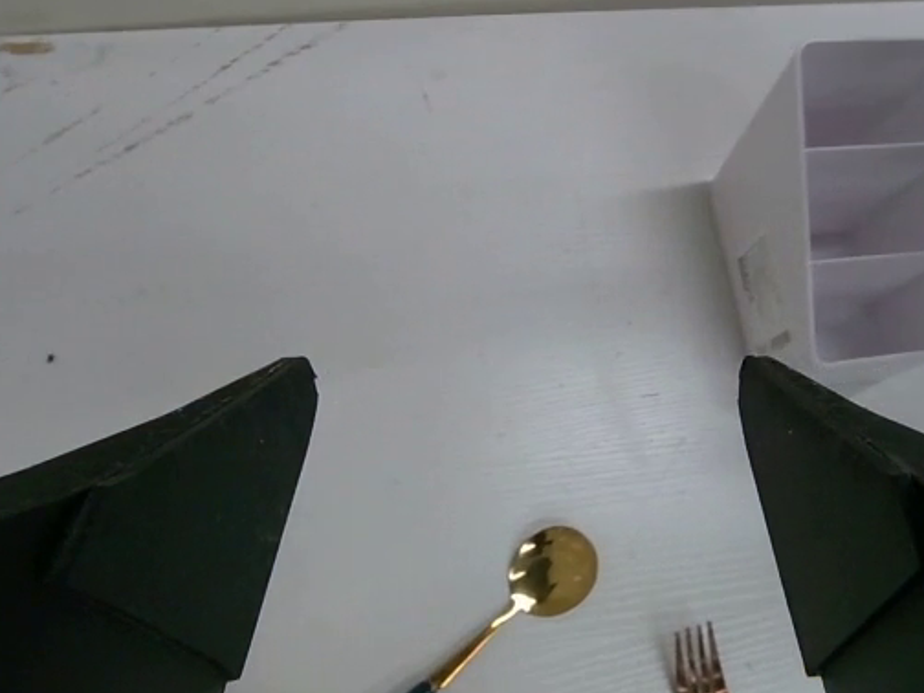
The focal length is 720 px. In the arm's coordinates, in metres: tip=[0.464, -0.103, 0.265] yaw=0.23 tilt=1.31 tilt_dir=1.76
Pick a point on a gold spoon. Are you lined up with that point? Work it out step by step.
Gold spoon: pixel (554, 563)
Spot straight below the gripper: (470, 514)
Error right in the picture: about 0.045 m
Error up in the picture: about -0.025 m
Picture right, in the arm's axes = (cos(yaw), sin(yaw)) = (cos(0.23), sin(0.23)) = (0.974, 0.228)
Picture up, in the arm's axes = (-sin(yaw), cos(yaw)) = (-0.228, 0.974)
Move = error right * picture right + error up * picture up = 0.045 * (0.974, 0.228) + (-0.025) * (-0.228, 0.974) = (0.050, -0.014) m
Goal = tip + move = (0.464, -0.103) + (0.050, -0.014) = (0.514, -0.117) m
Length of the move = sqrt(0.050^2 + (-0.014)^2) = 0.052 m
Lined up (within 0.02 m)? 0.052 >= 0.02, so no
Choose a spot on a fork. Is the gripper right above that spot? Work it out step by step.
Fork: pixel (701, 692)
Spot straight below the gripper: (470, 514)
Error right in the picture: about 0.120 m
Error up in the picture: about -0.086 m
Picture right, in the arm's axes = (cos(yaw), sin(yaw)) = (cos(0.23), sin(0.23)) = (0.974, 0.228)
Picture up, in the arm's axes = (-sin(yaw), cos(yaw)) = (-0.228, 0.974)
Move = error right * picture right + error up * picture up = 0.120 * (0.974, 0.228) + (-0.086) * (-0.228, 0.974) = (0.136, -0.056) m
Goal = tip + move = (0.464, -0.103) + (0.136, -0.056) = (0.600, -0.159) m
Length of the move = sqrt(0.136^2 + (-0.056)^2) = 0.147 m
Lined up (within 0.02 m)? 0.147 >= 0.02, so no
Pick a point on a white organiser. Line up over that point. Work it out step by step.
White organiser: pixel (840, 193)
Spot straight below the gripper: (470, 514)
Error right in the picture: about 0.195 m
Error up in the picture: about 0.164 m
Picture right, in the arm's axes = (cos(yaw), sin(yaw)) = (cos(0.23), sin(0.23)) = (0.974, 0.228)
Picture up, in the arm's axes = (-sin(yaw), cos(yaw)) = (-0.228, 0.974)
Move = error right * picture right + error up * picture up = 0.195 * (0.974, 0.228) + 0.164 * (-0.228, 0.974) = (0.153, 0.204) m
Goal = tip + move = (0.464, -0.103) + (0.153, 0.204) = (0.617, 0.101) m
Length of the move = sqrt(0.153^2 + 0.204^2) = 0.255 m
Lined up before moving (within 0.02 m)? 0.255 >= 0.02, so no
